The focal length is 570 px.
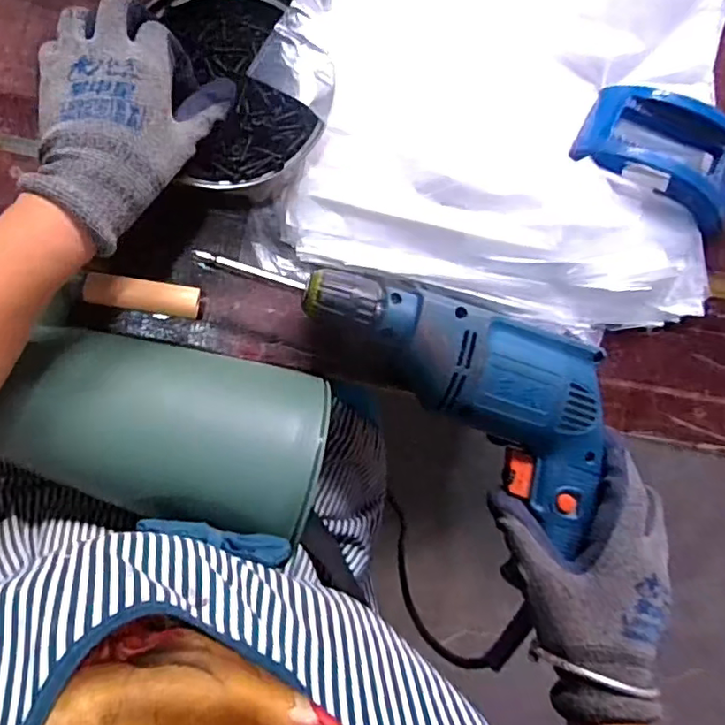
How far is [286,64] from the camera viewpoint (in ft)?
1.157

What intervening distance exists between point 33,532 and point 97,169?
0.879 feet

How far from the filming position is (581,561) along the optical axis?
16.07 inches

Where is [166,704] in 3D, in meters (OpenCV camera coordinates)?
(-0.067, 0.110, 0.200)

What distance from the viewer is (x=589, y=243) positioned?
45.1 cm

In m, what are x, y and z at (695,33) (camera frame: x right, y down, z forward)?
(0.259, -0.266, 0.460)

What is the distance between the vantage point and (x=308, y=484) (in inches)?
14.58

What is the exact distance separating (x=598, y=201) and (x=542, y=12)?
160 millimetres

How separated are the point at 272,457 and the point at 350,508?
16.8 cm

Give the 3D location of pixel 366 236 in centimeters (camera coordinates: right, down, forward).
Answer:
(0.0, -9.9, 42.5)

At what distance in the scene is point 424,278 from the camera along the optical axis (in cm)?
43.7

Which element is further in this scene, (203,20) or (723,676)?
(723,676)

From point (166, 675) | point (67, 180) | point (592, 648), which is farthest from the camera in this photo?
point (592, 648)

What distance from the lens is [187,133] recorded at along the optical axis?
1.033ft

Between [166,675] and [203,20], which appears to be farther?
[203,20]

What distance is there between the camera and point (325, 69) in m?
0.359

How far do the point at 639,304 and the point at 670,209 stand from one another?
0.075 meters

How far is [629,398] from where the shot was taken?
0.482m

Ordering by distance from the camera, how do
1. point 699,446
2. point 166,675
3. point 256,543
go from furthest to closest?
point 699,446 → point 256,543 → point 166,675

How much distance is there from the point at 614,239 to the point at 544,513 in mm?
204

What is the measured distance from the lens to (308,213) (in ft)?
1.338

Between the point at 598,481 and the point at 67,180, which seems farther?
the point at 598,481

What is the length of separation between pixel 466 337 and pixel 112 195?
240mm
